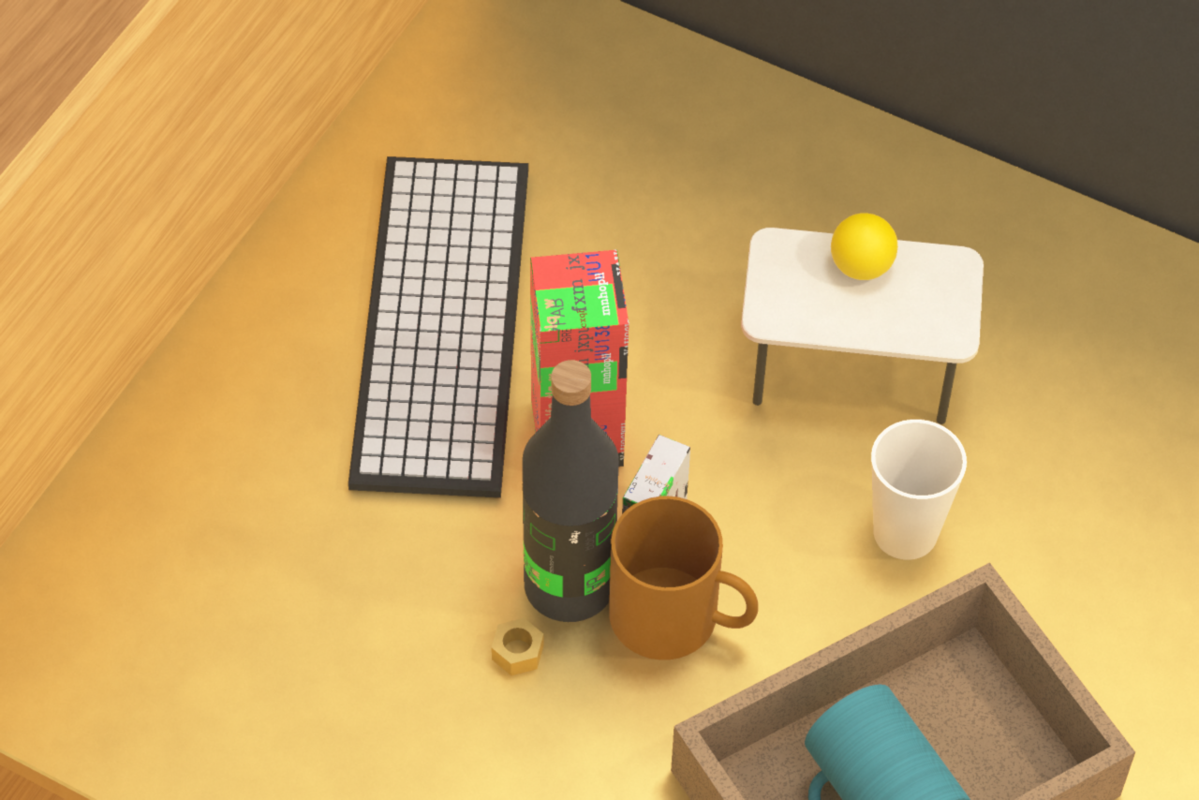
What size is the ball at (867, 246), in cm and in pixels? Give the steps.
Real size ≈ 5.6 cm
Opposite edges: (831, 246), (897, 246)
Size in pixels = 897 - 831 = 66 px
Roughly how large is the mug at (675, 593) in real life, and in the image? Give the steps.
Real size ≈ 13.4 cm
Opposite edges: (632, 506), (701, 646)
Size in pixels = √((701 - 632)² + (646 - 506)²) = 156 px
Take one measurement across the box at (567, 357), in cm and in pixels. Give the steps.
Real size ≈ 7.9 cm
Opposite edges: (531, 357), (627, 357)
Size in pixels = 627 - 531 = 96 px
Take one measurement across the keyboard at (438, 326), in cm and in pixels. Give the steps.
Real size ≈ 13.0 cm
Opposite edges: (367, 320), (514, 333)
Size in pixels = √((514 - 367)² + (333 - 320)²) = 148 px
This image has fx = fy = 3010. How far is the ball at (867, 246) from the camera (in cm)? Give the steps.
Distance from the camera = focal length · real size / size in pixels = 3010 · 5.6 / 66 = 255.4 cm
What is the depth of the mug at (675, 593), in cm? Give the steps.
Distance from the camera = focal length · real size / size in pixels = 3010 · 13.4 / 156 = 258.6 cm
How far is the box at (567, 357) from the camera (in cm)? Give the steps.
Distance from the camera = focal length · real size / size in pixels = 3010 · 7.9 / 96 = 247.7 cm
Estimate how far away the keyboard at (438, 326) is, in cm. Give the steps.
Distance from the camera = focal length · real size / size in pixels = 3010 · 13.0 / 148 = 264.4 cm
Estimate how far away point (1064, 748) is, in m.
2.429
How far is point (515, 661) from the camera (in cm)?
244.8
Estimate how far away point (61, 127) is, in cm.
232.8
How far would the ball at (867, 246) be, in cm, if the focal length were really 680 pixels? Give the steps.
Distance from the camera = focal length · real size / size in pixels = 680 · 5.6 / 66 = 57.7 cm
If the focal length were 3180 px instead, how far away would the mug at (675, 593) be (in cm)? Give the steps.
Distance from the camera = focal length · real size / size in pixels = 3180 · 13.4 / 156 = 273.2 cm
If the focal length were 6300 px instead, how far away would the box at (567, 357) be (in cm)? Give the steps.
Distance from the camera = focal length · real size / size in pixels = 6300 · 7.9 / 96 = 518.4 cm
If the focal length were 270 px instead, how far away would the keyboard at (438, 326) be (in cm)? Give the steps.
Distance from the camera = focal length · real size / size in pixels = 270 · 13.0 / 148 = 23.7 cm
